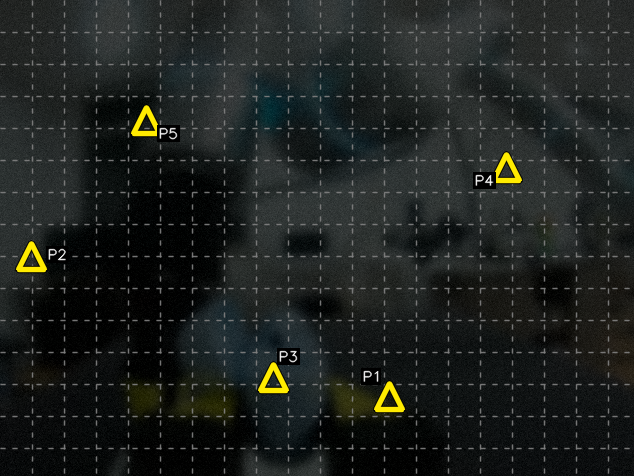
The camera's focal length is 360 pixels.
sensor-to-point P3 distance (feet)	0.3
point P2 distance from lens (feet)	6.9
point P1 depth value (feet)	1.1
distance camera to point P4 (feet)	9.3
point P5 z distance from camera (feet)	9.3
